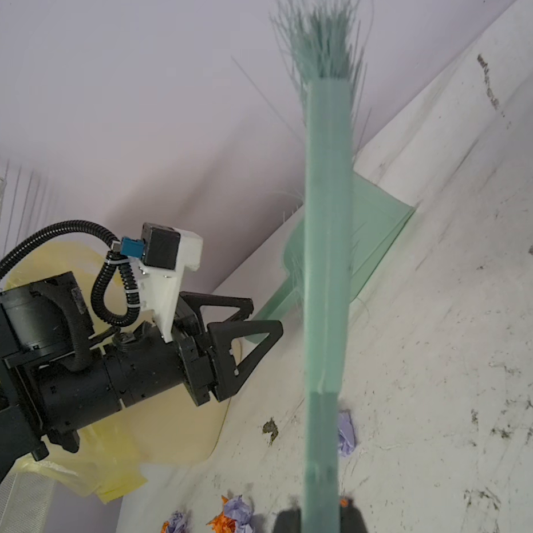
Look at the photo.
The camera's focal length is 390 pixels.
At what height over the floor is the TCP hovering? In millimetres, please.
167 millimeters
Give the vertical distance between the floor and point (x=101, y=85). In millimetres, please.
256 millimeters
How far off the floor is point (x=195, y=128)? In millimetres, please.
153 millimeters
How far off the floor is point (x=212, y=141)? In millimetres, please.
129 millimeters
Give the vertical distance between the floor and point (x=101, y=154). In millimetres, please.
233 millimeters
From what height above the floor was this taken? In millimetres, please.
234 millimeters
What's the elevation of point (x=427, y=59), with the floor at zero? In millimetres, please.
0 millimeters
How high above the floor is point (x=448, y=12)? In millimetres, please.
20 millimeters
